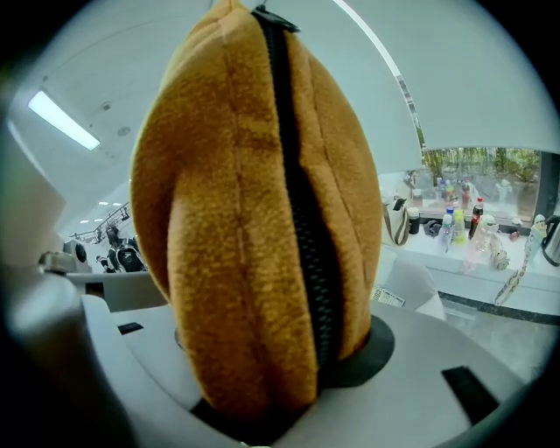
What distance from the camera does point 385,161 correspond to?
0.618m

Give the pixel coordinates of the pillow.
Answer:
[235,219]

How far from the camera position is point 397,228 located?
0.580 metres

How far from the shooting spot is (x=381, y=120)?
0.502 m

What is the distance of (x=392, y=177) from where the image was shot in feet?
2.738

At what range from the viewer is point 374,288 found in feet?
1.613

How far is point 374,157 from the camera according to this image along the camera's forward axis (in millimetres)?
660

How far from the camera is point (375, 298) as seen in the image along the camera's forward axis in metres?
0.456

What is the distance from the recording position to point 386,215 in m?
0.601
